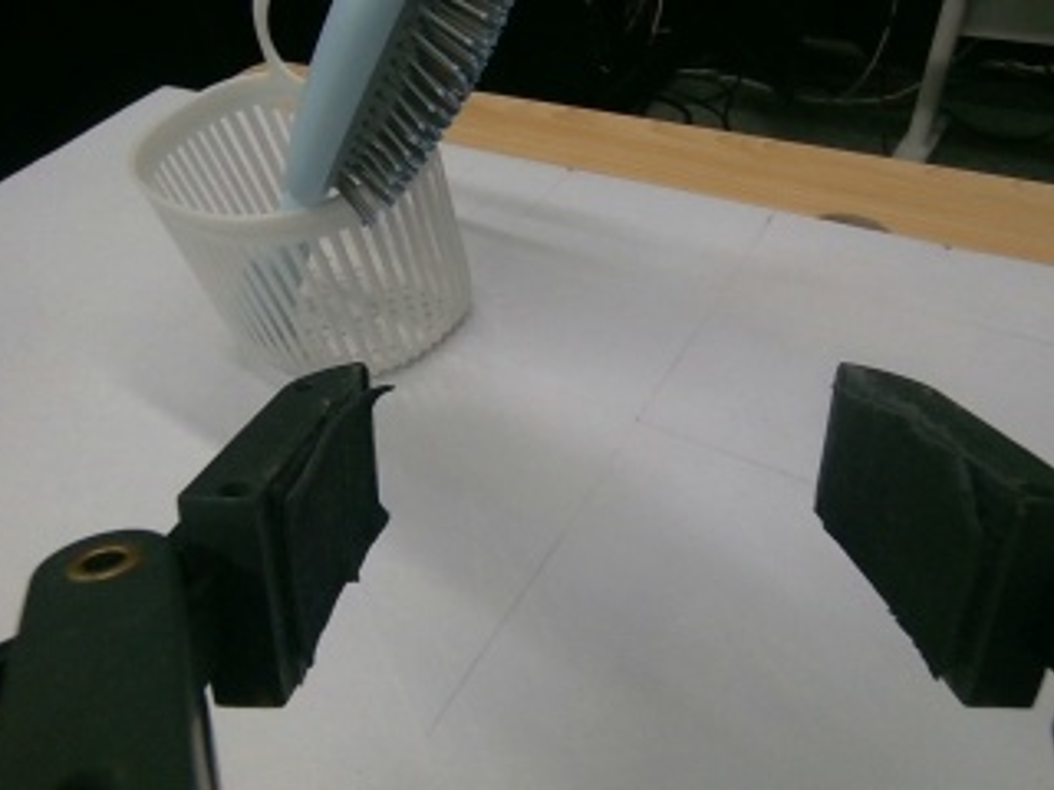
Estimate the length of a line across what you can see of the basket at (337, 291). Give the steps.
True size ≈ 15.6 cm
Opposite edges: (179, 110), (441, 337)
Size in pixels = √((441 - 179)² + (337 - 110)²) = 347 px
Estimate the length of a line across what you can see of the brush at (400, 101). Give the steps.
True size ≈ 4.0 cm
Opposite edges: (312, 72), (452, 118)
Size in pixels = √((452 - 312)² + (118 - 72)²) = 147 px
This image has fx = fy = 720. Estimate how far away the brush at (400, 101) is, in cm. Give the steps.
Distance from the camera = focal length · true size / size in pixels = 720 · 4.0 / 147 = 19.6 cm
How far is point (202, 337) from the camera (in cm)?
35.4
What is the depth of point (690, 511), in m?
0.249
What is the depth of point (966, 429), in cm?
8.0
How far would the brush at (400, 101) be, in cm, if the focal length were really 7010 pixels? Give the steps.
Distance from the camera = focal length · true size / size in pixels = 7010 · 4.0 / 147 = 190.7 cm
